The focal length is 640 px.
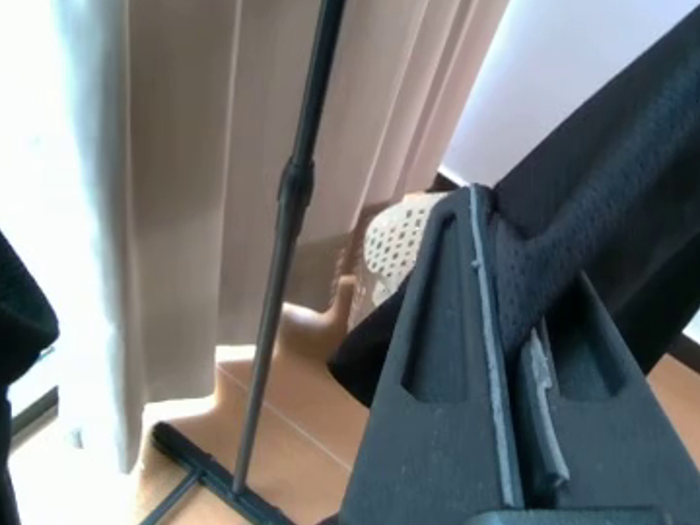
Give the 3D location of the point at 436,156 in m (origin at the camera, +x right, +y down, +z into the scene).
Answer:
(0.241, -0.293, 1.714)

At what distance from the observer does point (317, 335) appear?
150.4 cm

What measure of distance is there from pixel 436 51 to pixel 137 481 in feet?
3.124

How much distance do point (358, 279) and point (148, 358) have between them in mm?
440

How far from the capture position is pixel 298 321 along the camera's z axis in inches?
59.42

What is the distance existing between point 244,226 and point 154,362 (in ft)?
0.922

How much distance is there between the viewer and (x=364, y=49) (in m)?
0.989

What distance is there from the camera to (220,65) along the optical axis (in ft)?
2.412

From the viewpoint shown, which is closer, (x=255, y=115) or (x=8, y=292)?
(x=8, y=292)

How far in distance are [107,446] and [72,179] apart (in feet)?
2.062

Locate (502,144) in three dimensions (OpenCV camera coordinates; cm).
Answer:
(41.4, -32.0, 165.5)

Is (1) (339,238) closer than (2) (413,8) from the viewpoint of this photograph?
No

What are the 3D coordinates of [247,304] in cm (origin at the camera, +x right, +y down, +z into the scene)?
(-19.1, 8.0, 124.8)

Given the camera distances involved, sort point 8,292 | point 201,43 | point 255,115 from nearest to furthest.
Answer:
point 8,292 < point 201,43 < point 255,115

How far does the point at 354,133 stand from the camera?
3.708 feet

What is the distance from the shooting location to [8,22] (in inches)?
21.77

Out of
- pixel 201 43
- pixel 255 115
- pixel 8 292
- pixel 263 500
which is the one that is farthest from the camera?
pixel 263 500

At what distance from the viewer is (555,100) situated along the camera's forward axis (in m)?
1.497

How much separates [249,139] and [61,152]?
35.7 cm

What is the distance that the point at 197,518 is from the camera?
3.889ft

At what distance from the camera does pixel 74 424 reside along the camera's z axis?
1.132 metres

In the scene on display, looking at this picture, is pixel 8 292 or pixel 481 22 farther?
pixel 481 22

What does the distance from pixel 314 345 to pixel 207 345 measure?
13.62 inches
